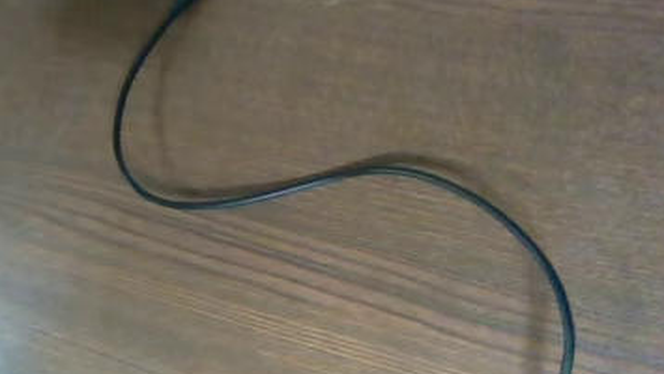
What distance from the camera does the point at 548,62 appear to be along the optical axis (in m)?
0.345

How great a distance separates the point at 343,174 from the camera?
350 millimetres

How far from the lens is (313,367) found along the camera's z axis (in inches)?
13.28

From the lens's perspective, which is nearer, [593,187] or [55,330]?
[593,187]

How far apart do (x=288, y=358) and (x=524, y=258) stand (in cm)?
13.6

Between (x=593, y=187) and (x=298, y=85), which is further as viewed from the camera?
(x=298, y=85)

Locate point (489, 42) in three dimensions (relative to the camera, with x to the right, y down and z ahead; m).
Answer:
(0.082, -0.077, 0.351)

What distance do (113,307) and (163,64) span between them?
15.6 centimetres

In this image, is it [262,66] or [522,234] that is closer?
[522,234]

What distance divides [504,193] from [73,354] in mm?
272

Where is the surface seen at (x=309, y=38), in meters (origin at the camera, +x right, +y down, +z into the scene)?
(-0.015, -0.086, 0.366)

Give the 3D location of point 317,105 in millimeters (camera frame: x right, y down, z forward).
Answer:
(-10, -46, 359)

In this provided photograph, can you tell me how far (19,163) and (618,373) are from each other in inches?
14.63

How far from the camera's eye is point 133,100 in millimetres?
377

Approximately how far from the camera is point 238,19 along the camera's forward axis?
37.5 cm

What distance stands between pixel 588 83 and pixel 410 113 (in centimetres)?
8.8

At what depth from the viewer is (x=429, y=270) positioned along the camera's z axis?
33.7 cm

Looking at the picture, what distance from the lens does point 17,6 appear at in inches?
15.79

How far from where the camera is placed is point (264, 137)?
361 mm

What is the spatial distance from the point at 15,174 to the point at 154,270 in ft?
0.400

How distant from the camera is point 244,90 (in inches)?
14.45
